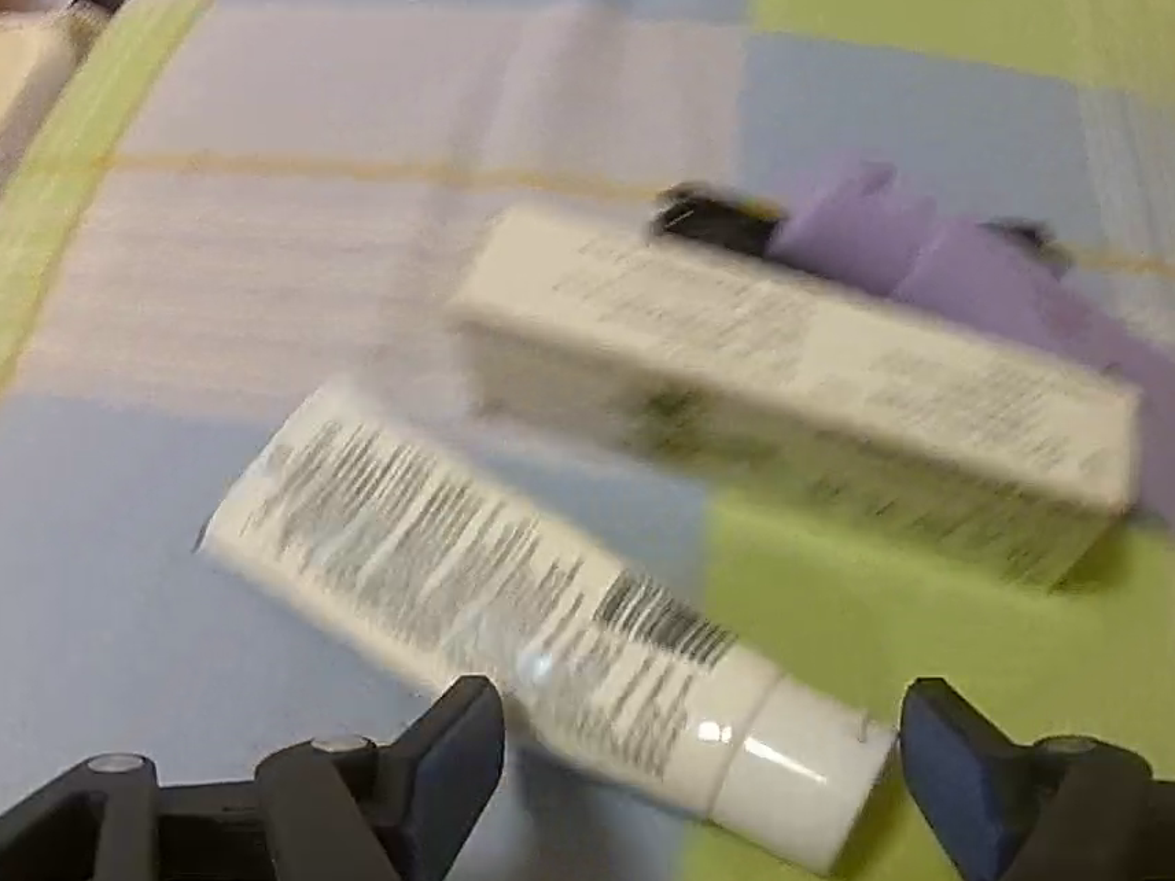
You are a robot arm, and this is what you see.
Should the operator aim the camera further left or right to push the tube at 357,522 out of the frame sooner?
Right
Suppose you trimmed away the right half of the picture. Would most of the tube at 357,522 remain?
Yes
